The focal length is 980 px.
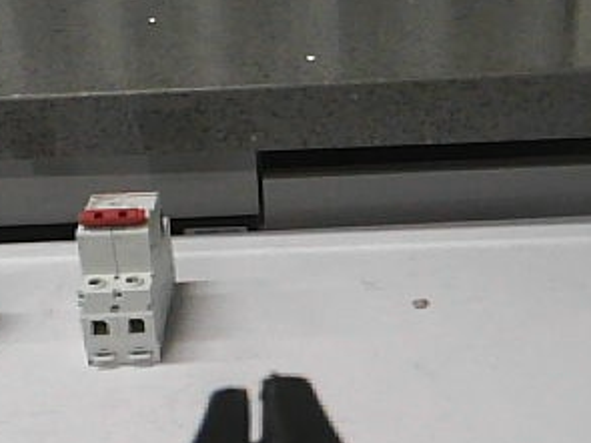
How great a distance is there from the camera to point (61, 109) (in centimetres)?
55.1

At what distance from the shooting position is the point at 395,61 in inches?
22.66

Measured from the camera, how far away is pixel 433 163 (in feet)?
1.954

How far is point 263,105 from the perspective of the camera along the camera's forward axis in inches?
21.71

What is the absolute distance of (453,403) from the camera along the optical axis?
44.0 cm

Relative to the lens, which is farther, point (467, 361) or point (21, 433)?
point (467, 361)

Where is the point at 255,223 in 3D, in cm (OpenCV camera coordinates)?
(-2.5, 0.1, 60.7)

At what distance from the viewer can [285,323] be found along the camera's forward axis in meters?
0.506

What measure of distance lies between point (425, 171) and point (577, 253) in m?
0.098

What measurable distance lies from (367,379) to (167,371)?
0.313ft

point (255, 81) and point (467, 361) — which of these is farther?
point (255, 81)

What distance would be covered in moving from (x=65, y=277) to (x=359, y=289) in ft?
0.552

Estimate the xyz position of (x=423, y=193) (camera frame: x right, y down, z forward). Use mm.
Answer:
(77, -17, 595)

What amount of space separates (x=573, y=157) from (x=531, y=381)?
0.184m

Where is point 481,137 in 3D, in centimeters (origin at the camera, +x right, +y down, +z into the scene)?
(10.5, -4.8, 56.1)

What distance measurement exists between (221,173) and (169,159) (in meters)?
0.032

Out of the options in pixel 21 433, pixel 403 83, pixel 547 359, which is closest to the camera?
pixel 21 433

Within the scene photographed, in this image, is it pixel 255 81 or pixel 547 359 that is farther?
pixel 255 81

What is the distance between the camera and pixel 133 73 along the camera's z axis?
580 mm

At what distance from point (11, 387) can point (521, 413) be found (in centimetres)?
23.4

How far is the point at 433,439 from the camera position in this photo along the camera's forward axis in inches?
16.45

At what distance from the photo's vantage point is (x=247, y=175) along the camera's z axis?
59.0 centimetres

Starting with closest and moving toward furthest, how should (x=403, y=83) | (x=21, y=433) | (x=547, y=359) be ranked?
(x=21, y=433)
(x=547, y=359)
(x=403, y=83)
